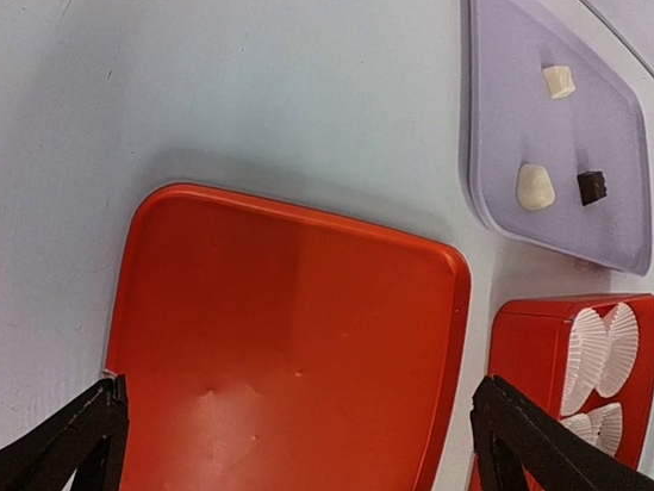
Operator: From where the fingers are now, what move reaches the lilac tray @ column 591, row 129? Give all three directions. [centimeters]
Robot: right by 27.8 / up by 1.3 / forward by 25.4
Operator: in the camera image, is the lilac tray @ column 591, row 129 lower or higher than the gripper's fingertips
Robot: higher
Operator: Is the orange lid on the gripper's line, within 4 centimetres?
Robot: no
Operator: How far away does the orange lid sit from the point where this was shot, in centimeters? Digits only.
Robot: 18.4
